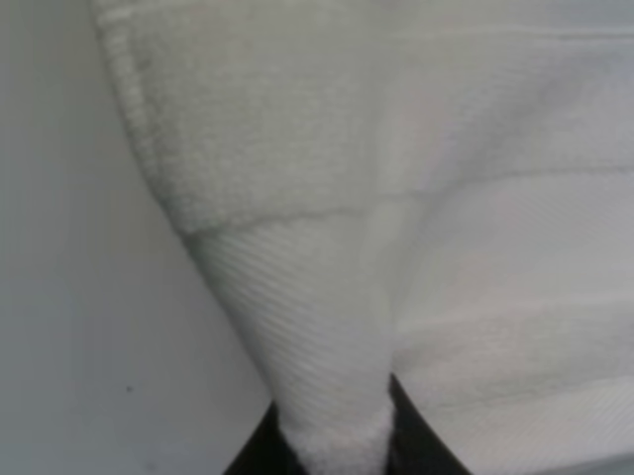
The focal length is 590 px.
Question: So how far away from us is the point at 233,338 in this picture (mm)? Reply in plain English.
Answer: Maybe 175 mm.

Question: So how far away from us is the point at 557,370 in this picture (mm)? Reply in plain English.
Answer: Maybe 161 mm.

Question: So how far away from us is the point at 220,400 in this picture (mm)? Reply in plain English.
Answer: Maybe 180 mm.

